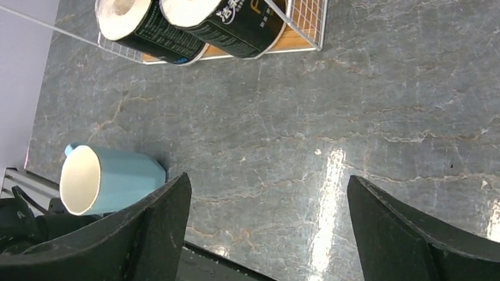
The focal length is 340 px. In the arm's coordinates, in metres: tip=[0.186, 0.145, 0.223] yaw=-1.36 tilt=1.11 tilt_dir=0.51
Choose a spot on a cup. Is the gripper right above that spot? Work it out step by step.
Cup: pixel (104, 180)
Going straight down, the gripper lands at: (380, 186)
Offset right in the picture ≈ -0.280 m
Offset up in the picture ≈ 0.008 m
Picture right, in the arm's axes = (cos(yaw), sin(yaw)) = (cos(-1.36), sin(-1.36)) = (0.209, -0.978)
Picture up, in the arm's axes = (-sin(yaw), cos(yaw)) = (0.978, 0.209)
Move = offset right × picture right + offset up × picture up = -0.280 × (0.209, -0.978) + 0.008 × (0.978, 0.209) = (-0.051, 0.276) m
Target = tip + move = (0.186, 0.145) + (-0.051, 0.276) = (0.135, 0.421) m
Length of the move = √((-0.051)² + 0.276²) = 0.281 m
Lined up (within 0.02 m)? 0.281 ≥ 0.02, so no
